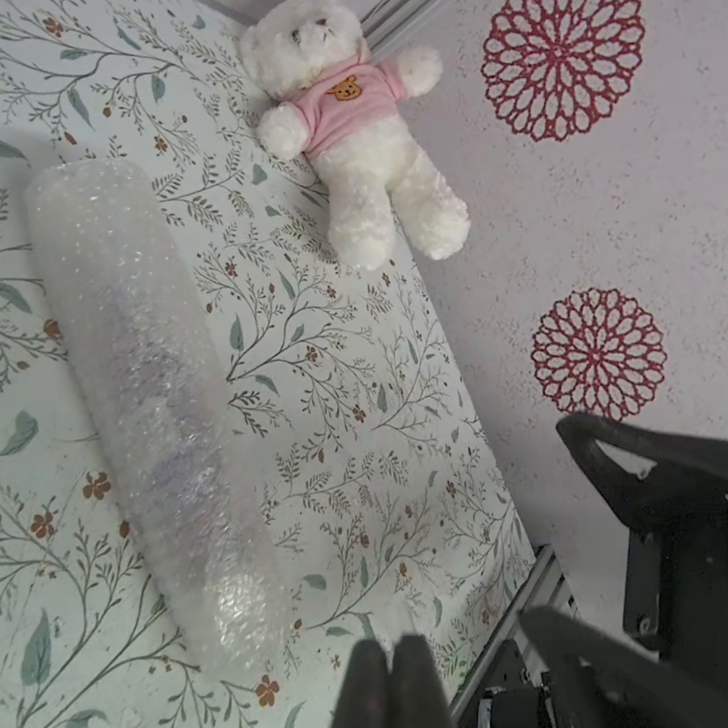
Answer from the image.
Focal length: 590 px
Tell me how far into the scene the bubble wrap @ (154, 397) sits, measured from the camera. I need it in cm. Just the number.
33.2
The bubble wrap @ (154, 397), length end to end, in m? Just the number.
0.298
